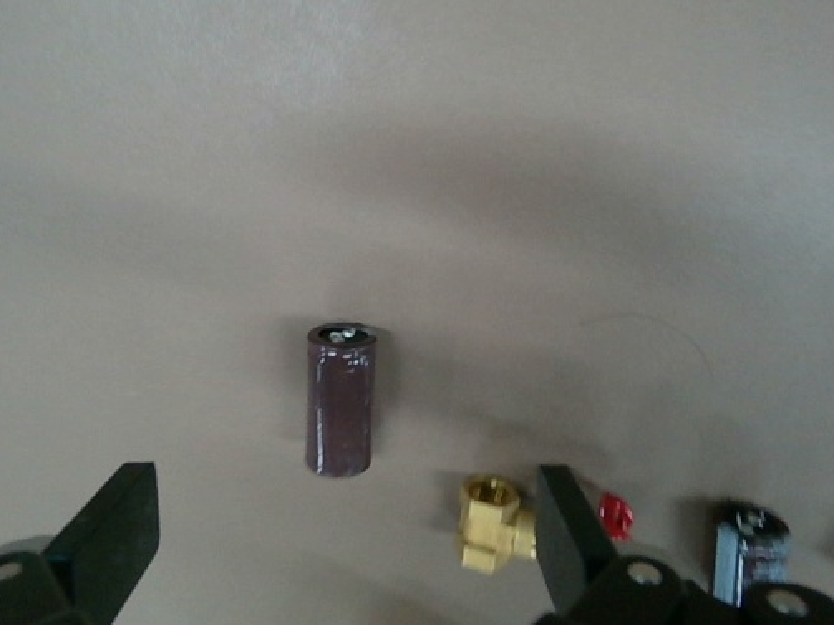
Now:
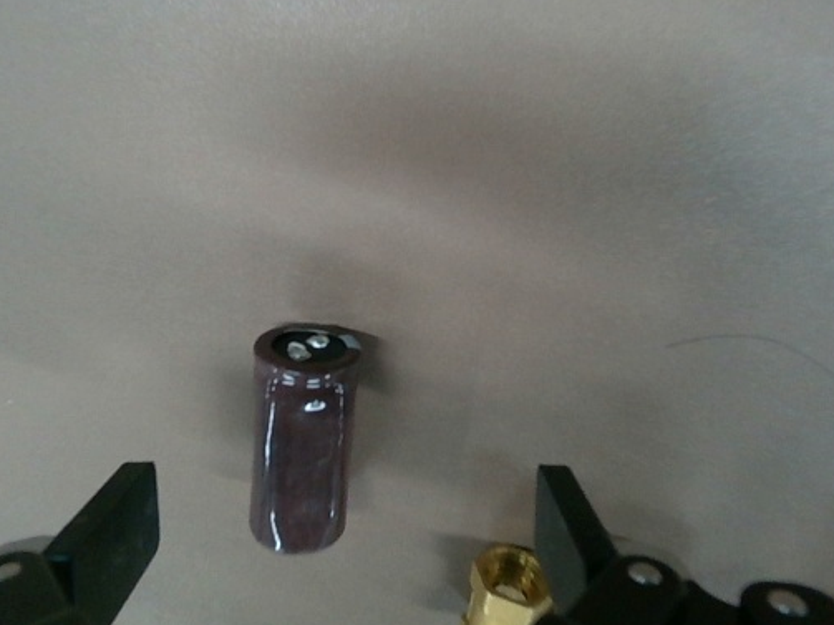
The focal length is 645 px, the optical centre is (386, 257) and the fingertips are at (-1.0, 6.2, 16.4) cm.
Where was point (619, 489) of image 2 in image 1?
[559, 428]
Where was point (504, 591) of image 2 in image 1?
[483, 500]
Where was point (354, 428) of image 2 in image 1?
[375, 389]
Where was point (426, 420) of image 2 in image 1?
[424, 380]
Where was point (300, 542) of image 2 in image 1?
[340, 470]
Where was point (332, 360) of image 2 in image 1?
[359, 341]
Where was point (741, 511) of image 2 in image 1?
[642, 438]
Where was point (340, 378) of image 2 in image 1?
[365, 352]
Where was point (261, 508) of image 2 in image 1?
[312, 447]
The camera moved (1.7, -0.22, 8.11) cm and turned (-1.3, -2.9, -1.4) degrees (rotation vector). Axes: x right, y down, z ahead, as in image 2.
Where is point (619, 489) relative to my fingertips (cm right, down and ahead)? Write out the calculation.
Match in image 1: (559, 428)
Lens distortion: small
With the camera's turn undone = (559, 428) rotated by (1.3, 2.9, 1.4) degrees = (589, 419)
Parallax in y = 419 - 489 = -70 px
Pixels from centre = 419 - 257 = 162 px
Depth = (focal length × move down - pixels from centre × move ahead) / parallax = (645 × (-0.22) - 162 × 8.11) / (-70) = (-141.9 - 1313.82) / (-70) = -1455.72 / (-70) = 20.8 cm
Right of the camera = (x - centre x) × depth / focal length = (619 - 386) × 20.8 / 645 = 7.5 cm
Down from the camera = (y - centre y) × depth / focal length = (489 - 257) × 20.8 / 645 = 7.5 cm
Offset = (right, down, depth) - fingertips = (7.5, 7.5, 20.8) - (-1.0, 6.2, 16.4) = (8.5, 1.3, 4.4) cm
If I closed now, would that point be between the fingertips? no
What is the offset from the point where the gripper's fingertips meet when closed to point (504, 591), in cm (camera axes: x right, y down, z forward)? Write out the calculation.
Match in image 1: (483, 500)
Lens distortion: small
With the camera's turn undone = (483, 500) rotated by (1.3, 2.9, 1.4) degrees = (510, 488)
Parallax in y = 488 - 591 = -103 px
Pixels from centre = 488 - 257 = 231 px
Depth = (focal length × move down - pixels from centre × move ahead) / parallax = (645 × (-0.22) - 231 × 8.11) / (-103) = (-141.9 - 1873.41) / (-103) = -2015.31 / (-103) = 19.6 cm
Right of the camera = (x - centre x) × depth / focal length = (504 - 386) × 19.6 / 645 = 3.6 cm
Down from the camera = (y - centre y) × depth / focal length = (591 - 257) × 19.6 / 645 = 10.1 cm
Offset = (right, down, depth) - fingertips = (3.6, 10.1, 19.6) - (-1.0, 6.2, 16.4) = (4.6, 3.9, 3.2) cm
If I closed now, would that point be between the fingertips? no
